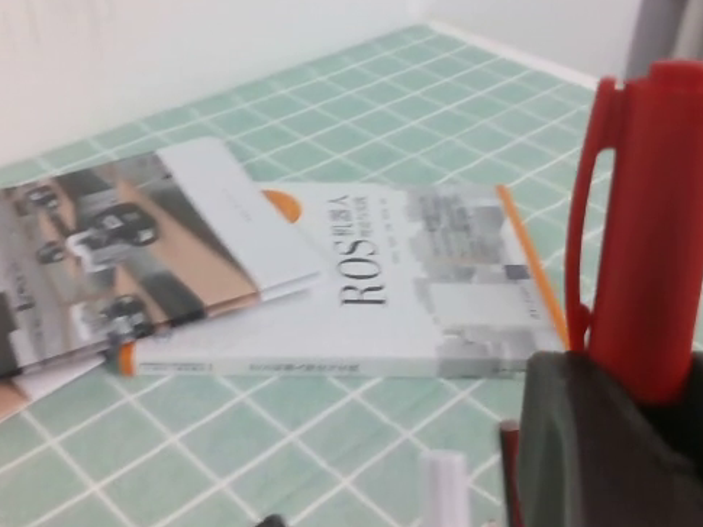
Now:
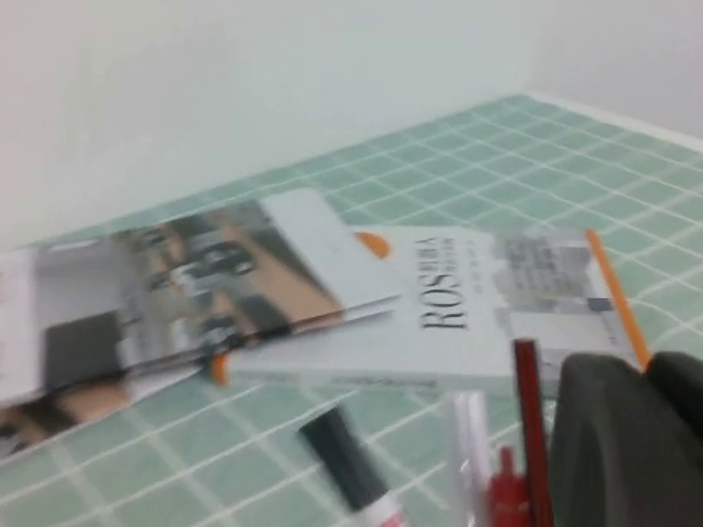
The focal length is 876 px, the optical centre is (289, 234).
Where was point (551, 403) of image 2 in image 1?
[475, 382]
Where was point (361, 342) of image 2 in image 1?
[279, 324]
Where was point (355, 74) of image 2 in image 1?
[253, 5]
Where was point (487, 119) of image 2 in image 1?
[388, 51]
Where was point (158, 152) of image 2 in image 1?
[38, 97]
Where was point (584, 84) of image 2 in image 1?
[482, 11]
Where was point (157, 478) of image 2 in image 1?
[65, 493]
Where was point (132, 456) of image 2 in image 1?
[35, 469]
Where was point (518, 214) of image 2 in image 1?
[427, 166]
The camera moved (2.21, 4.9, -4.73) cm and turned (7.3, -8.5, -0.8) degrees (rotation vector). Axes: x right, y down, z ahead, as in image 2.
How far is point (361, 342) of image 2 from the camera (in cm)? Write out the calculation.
Same point in image 1: (279, 324)
Lens distortion: small
With the camera's turn undone = (279, 324) rotated by (-7.3, 8.5, 0.8) degrees = (409, 441)
Disparity in y = 441 − 342 = 99 px
Pixels from centre = 441 − 234 = 207 px
Depth = (focal length × move down − pixels from centre × move ahead) / disparity = (876 × 4.9 − 207 × (-4.73)) / 99 = (4292.4 − (-979.11)) / 99 = 5271.51 / 99 = 53.2 cm
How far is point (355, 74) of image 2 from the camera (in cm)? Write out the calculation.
Same point in image 1: (253, 5)
Lens distortion: small
With the camera's turn undone = (253, 5) rotated by (-7.3, 8.5, 0.8) degrees = (385, 121)
Disparity in y = 121 − 74 = 47 px
Pixels from centre = 121 − 234 = -113 px
Depth = (focal length × move down − pixels from centre × move ahead) / disparity = (876 × 4.9 − (-113) × (-4.73)) / 47 = (4292.4 − 534.49) / 47 = 3757.91 / 47 = 80.0 cm
